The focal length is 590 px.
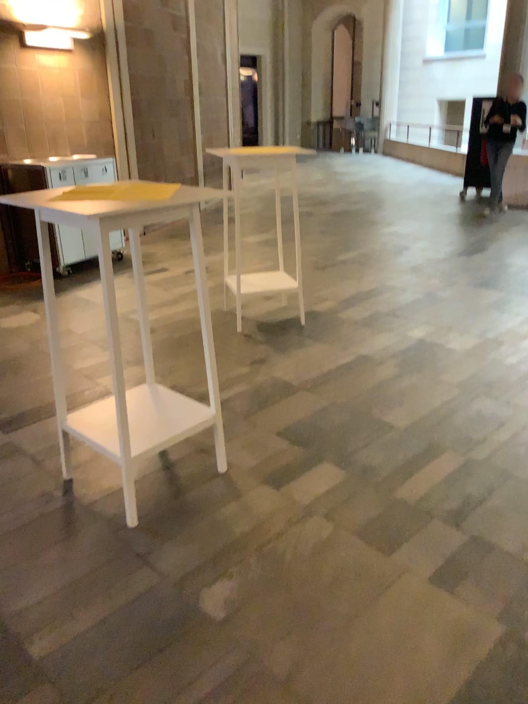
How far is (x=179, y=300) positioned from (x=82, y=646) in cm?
335

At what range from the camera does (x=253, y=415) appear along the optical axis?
9.81 ft

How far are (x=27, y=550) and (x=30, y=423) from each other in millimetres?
975

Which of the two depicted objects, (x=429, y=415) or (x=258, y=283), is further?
(x=258, y=283)

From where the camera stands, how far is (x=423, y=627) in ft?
5.81

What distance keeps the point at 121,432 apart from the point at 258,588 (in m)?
0.72

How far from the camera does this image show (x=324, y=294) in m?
4.81

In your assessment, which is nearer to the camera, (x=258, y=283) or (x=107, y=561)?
(x=107, y=561)

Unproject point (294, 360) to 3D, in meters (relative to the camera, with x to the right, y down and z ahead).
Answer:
(0.18, 0.06, 3.63)

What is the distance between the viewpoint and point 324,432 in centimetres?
282

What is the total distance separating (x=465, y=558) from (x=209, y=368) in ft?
3.76

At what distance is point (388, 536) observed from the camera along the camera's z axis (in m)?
2.15

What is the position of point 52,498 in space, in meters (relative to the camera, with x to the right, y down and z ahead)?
(-0.87, 0.60, 2.38)

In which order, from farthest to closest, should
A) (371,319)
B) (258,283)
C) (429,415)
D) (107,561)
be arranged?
(371,319), (258,283), (429,415), (107,561)

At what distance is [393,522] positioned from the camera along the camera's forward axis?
2.21 m

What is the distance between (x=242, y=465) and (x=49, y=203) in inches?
52.2

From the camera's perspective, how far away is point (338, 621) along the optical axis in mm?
1797

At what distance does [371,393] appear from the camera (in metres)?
3.19

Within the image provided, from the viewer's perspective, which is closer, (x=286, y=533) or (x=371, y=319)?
(x=286, y=533)

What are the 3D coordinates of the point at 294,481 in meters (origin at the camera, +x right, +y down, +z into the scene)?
(0.12, 0.55, 2.47)

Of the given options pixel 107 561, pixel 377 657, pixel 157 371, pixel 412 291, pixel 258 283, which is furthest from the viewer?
pixel 412 291

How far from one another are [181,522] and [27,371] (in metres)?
1.82

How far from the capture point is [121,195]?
6.66 feet
